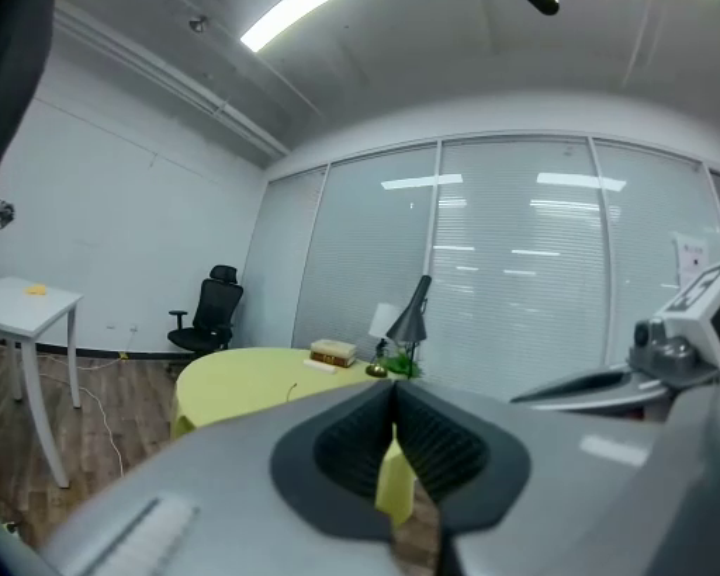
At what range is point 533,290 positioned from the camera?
955mm

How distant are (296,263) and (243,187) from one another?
153.0 cm

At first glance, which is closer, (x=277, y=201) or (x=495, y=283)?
(x=495, y=283)

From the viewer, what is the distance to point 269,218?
245.2 centimetres

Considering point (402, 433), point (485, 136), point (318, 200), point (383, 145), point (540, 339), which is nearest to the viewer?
point (402, 433)

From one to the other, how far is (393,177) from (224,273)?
2.128 metres

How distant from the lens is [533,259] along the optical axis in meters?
0.968

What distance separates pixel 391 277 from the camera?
1.440 m

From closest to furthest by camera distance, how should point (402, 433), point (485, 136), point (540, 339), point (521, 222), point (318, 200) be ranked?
point (402, 433)
point (540, 339)
point (521, 222)
point (485, 136)
point (318, 200)

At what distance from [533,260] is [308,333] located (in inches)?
68.09

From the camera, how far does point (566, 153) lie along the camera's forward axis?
0.855m

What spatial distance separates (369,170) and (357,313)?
1234mm

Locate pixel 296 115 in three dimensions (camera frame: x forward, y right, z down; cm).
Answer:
(229.2, -91.7, -225.8)

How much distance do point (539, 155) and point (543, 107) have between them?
0.516m

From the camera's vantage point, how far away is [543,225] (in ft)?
3.104

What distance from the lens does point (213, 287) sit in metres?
2.271

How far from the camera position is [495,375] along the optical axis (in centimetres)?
101.1

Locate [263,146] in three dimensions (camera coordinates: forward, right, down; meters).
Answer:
(2.292, -1.274, -1.764)

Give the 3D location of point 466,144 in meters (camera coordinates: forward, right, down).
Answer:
(1.257, 0.773, -1.084)

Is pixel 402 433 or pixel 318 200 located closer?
pixel 402 433

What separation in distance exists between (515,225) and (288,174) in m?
2.460

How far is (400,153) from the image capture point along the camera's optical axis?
1553 millimetres

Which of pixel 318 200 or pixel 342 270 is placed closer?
pixel 342 270
